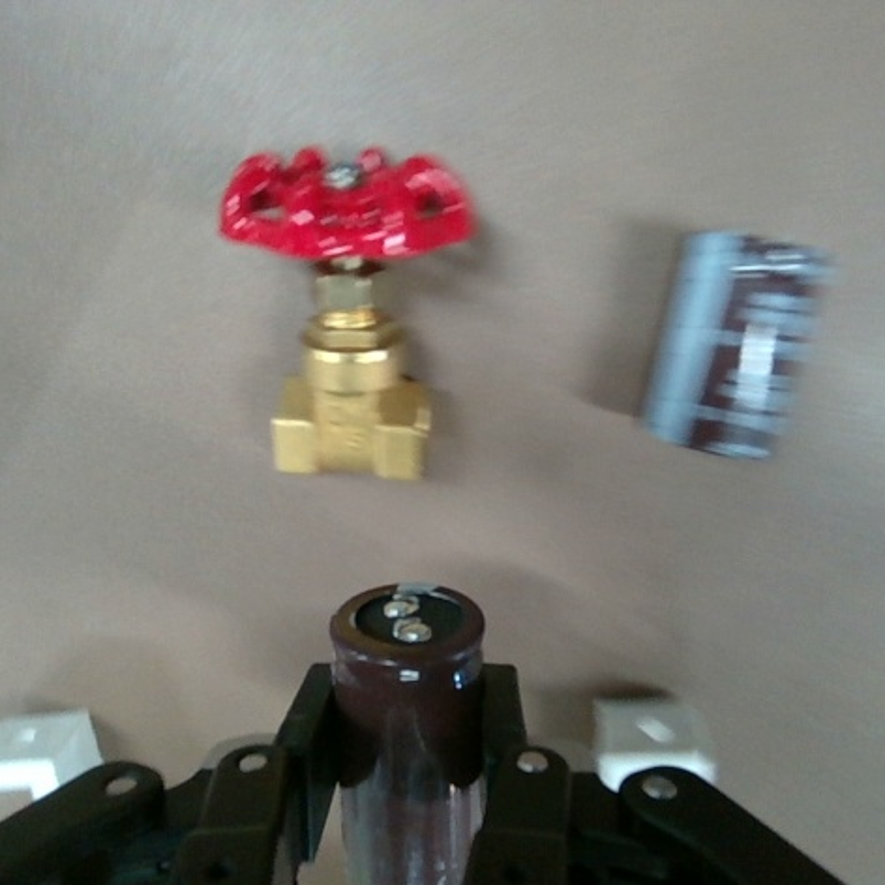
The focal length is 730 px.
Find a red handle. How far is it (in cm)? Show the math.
Position in the image: (310, 207)
Opposite edges: (224, 203), (469, 203)
Apparent size = 469 - 224 = 245 px
Physical size ≈ 4.8 cm
Distance = focal length · physical size / apparent size = 730 · 4.8 / 245 = 14.3 cm
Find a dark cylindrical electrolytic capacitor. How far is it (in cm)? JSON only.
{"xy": [405, 638], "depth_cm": 13.9}
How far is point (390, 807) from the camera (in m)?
0.138
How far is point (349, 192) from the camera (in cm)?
13.9
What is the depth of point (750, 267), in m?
0.150
